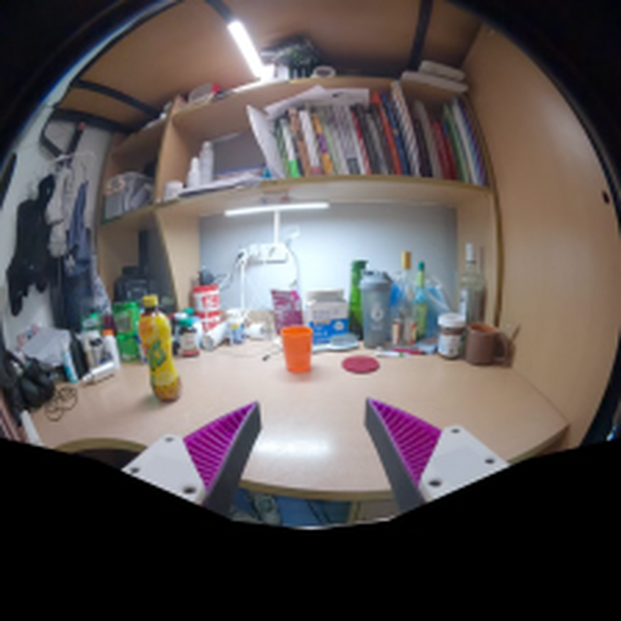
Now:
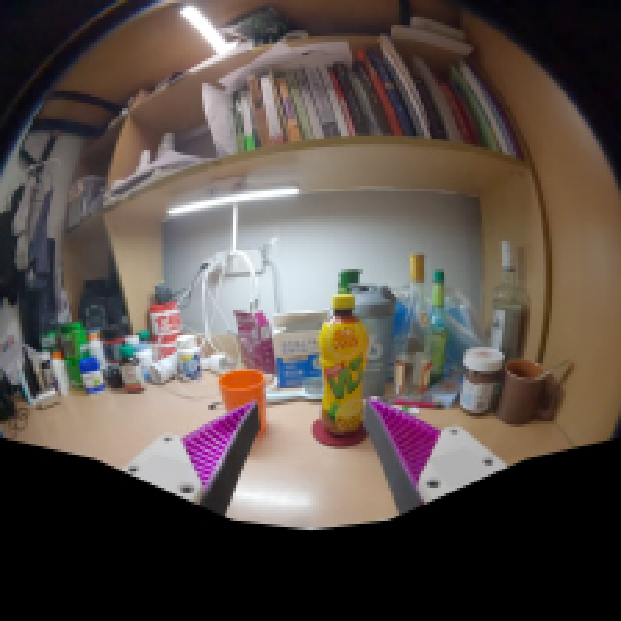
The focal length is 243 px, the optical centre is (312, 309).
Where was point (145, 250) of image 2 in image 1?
[187, 241]
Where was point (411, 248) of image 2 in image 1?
[404, 243]
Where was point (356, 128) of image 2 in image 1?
[370, 165]
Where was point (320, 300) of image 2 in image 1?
[331, 283]
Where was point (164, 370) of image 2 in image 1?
[217, 336]
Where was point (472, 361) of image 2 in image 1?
[444, 321]
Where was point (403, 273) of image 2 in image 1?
[395, 262]
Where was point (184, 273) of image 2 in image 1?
[215, 260]
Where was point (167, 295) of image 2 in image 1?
[209, 278]
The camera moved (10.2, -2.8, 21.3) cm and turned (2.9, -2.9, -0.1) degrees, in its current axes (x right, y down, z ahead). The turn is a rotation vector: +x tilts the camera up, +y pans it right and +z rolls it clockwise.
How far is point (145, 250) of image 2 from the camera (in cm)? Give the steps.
Same point in image 1: (187, 241)
Lens distortion: too large to triangulate
Depth ~ 60.9 cm
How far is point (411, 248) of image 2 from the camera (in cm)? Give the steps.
Same point in image 1: (404, 243)
Lens distortion: too large to triangulate
Depth ~ 67.4 cm
